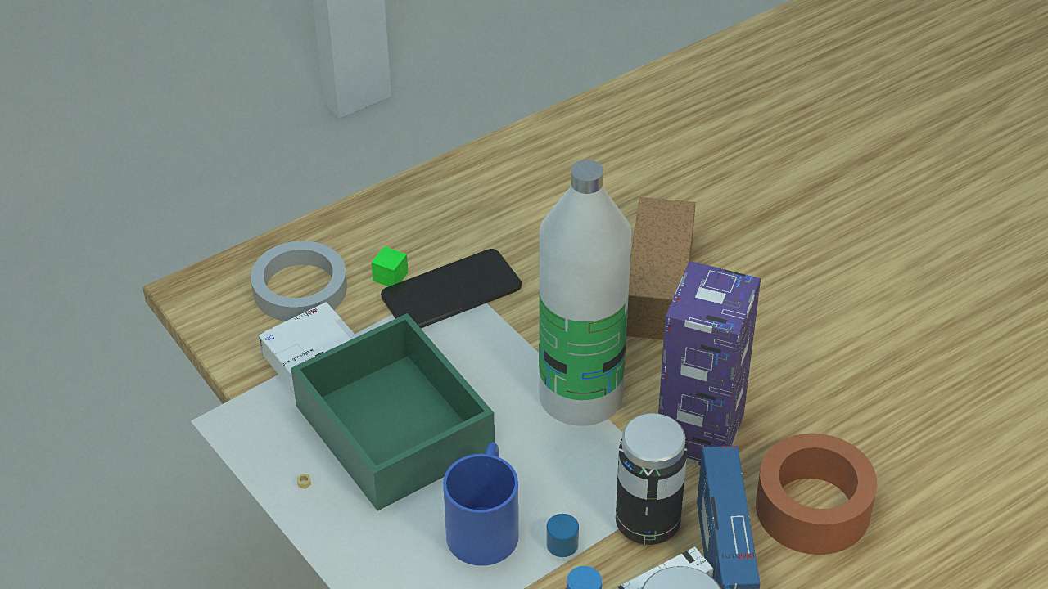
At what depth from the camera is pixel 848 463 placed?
1779 millimetres

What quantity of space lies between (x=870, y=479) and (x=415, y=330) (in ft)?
1.593

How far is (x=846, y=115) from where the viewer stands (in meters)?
2.220

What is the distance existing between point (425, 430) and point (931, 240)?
0.630 meters

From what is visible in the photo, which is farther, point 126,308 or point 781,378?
point 126,308

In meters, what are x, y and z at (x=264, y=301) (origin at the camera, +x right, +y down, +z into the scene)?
(-0.281, 0.008, 1.973)

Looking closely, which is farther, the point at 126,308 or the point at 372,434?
the point at 126,308

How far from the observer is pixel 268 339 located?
6.292ft

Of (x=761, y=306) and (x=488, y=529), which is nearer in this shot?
(x=488, y=529)

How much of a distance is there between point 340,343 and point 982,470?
2.200 ft

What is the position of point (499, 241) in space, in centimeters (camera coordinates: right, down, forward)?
(-2.8, -6.0, 206.6)

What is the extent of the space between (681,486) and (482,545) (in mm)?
196

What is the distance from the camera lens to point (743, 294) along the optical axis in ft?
5.651

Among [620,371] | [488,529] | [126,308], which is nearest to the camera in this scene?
[488,529]

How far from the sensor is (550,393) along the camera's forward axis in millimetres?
1858

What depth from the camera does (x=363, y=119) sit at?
3232 mm

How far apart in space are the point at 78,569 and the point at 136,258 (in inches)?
24.61

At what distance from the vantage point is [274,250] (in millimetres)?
2023

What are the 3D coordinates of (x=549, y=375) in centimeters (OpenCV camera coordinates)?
(2.6, 8.2, 183.9)

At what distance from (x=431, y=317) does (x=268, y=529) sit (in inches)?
29.33

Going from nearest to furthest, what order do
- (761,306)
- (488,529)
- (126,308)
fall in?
(488,529) → (761,306) → (126,308)

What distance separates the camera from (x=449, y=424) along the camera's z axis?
1.869 m

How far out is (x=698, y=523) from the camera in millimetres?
1785
